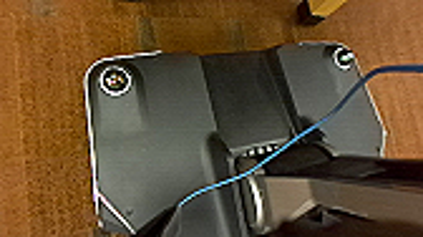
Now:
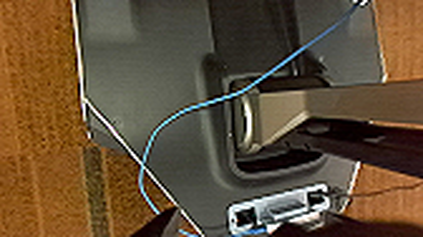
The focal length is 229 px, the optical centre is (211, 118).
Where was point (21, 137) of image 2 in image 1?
[32, 223]
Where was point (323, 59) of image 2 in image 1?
[321, 121]
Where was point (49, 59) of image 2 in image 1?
[62, 142]
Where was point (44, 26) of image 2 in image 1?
[58, 113]
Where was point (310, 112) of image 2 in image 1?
[317, 200]
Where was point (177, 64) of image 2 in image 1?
[183, 146]
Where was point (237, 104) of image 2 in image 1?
[245, 185]
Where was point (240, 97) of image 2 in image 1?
[247, 177]
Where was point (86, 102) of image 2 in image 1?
[99, 195]
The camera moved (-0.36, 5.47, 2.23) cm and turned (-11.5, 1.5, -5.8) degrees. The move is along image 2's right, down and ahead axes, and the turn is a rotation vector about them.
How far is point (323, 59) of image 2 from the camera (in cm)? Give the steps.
In image 1: (321, 121)
Lens distortion: small
Corrected for the turn = (321, 121) rotated by (11.5, -1.5, 5.8) degrees = (317, 86)
Shift in y = 86 − 59 = 27 px
Pixels from centre = 86 − 118 = -32 px
Depth = (focal length × move down − pixels from centre × move ahead) ÷ shift = (229 × 5.47 − (-32) × 2.23) ÷ 27 = (1252.63 − (-71.36)) ÷ 27 = 1323.99 ÷ 27 = 49.0 cm
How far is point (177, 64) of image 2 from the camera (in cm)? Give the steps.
In image 1: (183, 146)
Lens distortion: small
Corrected for the turn = (183, 146) rotated by (11.5, -1.5, 5.8) degrees = (177, 97)
Shift in y = 97 − 64 = 33 px
Pixels from centre = 97 − 118 = -21 px
Depth = (focal length × move down − pixels from centre × move ahead) ÷ shift = (229 × 5.47 − (-21) × 2.23) ÷ 33 = (1252.63 − (-46.83)) ÷ 33 = 1299.46 ÷ 33 = 39.4 cm
